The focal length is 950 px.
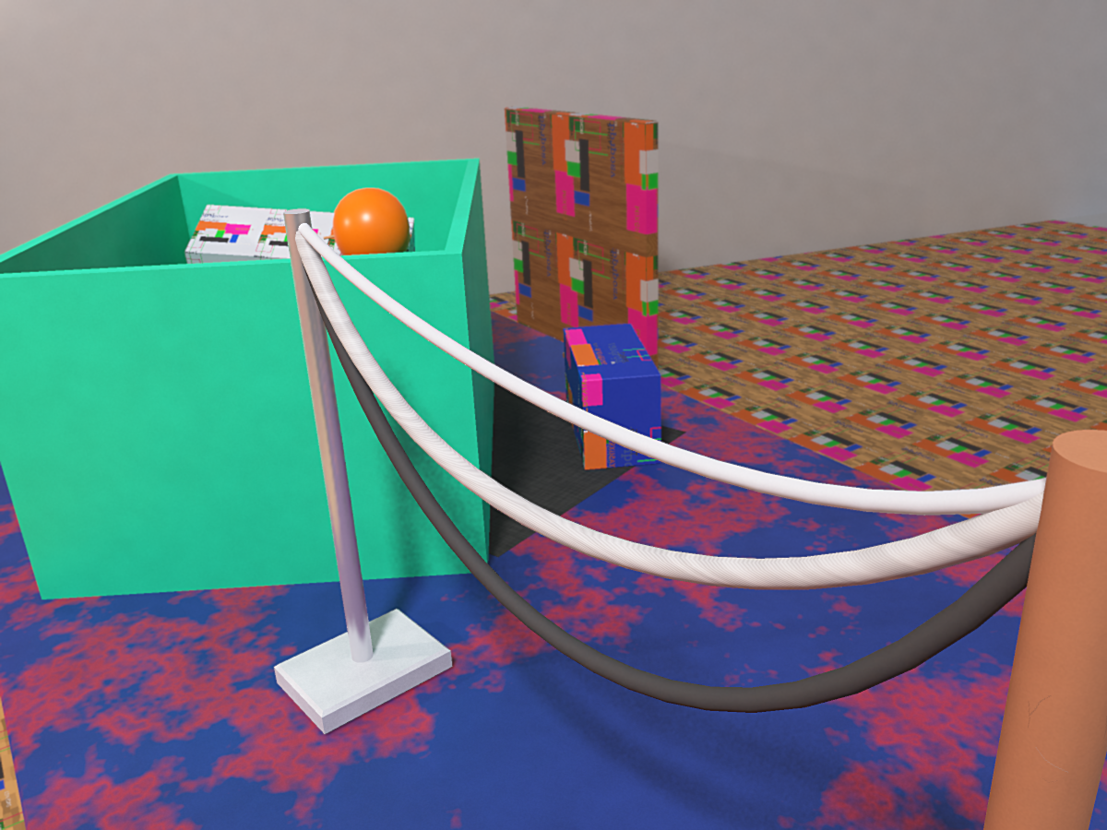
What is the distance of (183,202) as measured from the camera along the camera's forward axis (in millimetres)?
921

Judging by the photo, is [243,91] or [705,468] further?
[243,91]

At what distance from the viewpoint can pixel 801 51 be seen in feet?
13.576

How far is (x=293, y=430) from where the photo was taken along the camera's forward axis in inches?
23.59

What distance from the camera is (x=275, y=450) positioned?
1.981ft

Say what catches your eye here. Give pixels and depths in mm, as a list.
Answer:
- box (612,390): 756 mm

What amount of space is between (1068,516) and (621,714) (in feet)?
1.169

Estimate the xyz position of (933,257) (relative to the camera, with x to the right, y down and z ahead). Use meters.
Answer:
(1.729, -0.716, 4.325)

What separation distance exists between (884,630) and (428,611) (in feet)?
0.919

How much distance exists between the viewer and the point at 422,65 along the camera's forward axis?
3657 millimetres

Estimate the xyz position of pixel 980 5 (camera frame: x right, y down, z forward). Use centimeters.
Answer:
(195.0, -187.0, 434.0)

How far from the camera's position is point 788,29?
13.398 ft

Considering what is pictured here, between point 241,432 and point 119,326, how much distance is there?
9.5 centimetres

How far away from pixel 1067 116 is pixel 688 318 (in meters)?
2.558

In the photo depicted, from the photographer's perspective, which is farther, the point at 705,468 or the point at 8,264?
the point at 8,264

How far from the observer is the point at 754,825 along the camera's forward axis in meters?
0.437

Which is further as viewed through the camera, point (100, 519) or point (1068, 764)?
point (100, 519)

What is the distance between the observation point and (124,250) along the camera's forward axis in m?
0.780
